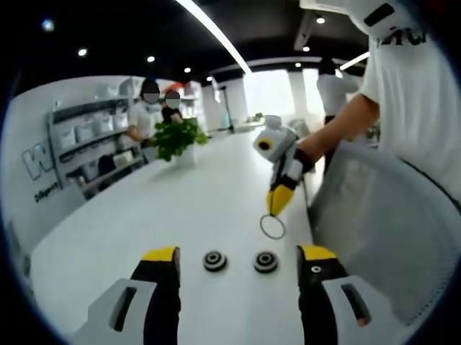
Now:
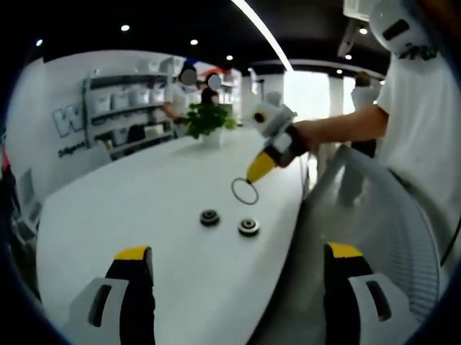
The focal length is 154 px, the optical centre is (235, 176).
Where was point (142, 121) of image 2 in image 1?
[110, 150]
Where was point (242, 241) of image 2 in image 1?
[260, 280]
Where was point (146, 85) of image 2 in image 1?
[108, 112]
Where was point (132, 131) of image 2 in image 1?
[102, 163]
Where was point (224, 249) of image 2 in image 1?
[245, 296]
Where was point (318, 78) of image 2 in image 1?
[278, 75]
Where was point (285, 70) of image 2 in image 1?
[244, 73]
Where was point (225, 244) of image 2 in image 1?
[245, 289]
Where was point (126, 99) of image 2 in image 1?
[90, 129]
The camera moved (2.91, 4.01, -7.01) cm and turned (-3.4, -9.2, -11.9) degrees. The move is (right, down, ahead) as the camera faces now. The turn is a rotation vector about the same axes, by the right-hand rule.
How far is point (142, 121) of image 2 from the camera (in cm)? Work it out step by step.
Same point in image 1: (110, 150)
Lens distortion: too large to triangulate
Estimated depth ≈ 239.8 cm
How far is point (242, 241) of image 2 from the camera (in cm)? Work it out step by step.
Same point in image 1: (260, 280)
Lens distortion: too large to triangulate
Estimated depth ≈ 27.9 cm
